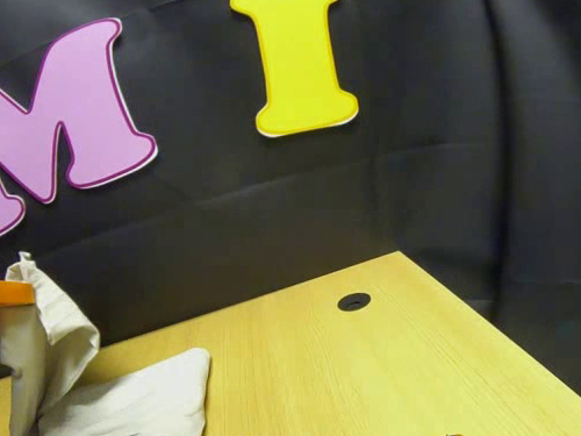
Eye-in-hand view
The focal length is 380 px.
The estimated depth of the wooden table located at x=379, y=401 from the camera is 0.34m.
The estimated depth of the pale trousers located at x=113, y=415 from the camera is 0.41m.
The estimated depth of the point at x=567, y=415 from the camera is 0.23m.
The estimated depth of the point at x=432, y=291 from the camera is 0.54m.
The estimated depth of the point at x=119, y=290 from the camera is 0.62m.
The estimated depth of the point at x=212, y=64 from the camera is 0.52m.
